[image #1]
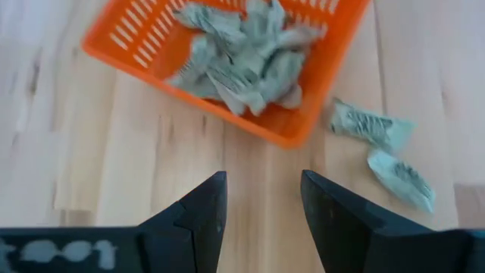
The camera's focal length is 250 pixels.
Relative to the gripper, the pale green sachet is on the right.
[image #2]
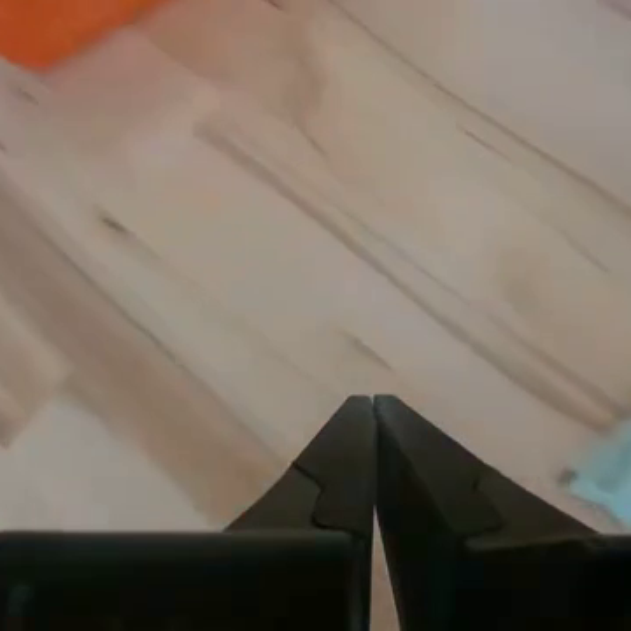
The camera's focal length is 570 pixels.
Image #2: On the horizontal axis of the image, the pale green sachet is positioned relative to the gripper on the right.
